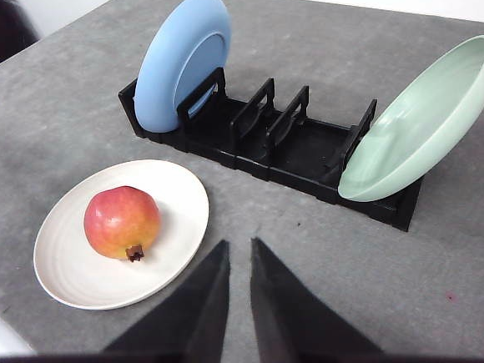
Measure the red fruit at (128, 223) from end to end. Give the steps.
Actual size ≈ 7.8 cm
Edges: (84, 216), (158, 228)
Apparent size = √((158 − 84)² + (228 − 216)²) = 75 px
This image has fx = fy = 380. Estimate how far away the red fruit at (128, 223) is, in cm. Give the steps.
Distance = focal length × actual size ÷ apparent size = 380 × 7.8 ÷ 75 = 39.5 cm
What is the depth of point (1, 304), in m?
0.417
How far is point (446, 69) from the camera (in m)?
0.415
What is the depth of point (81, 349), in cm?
36.9
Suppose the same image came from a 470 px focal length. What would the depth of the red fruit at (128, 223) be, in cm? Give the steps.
Distance = focal length × actual size ÷ apparent size = 470 × 7.8 ÷ 75 = 48.9 cm
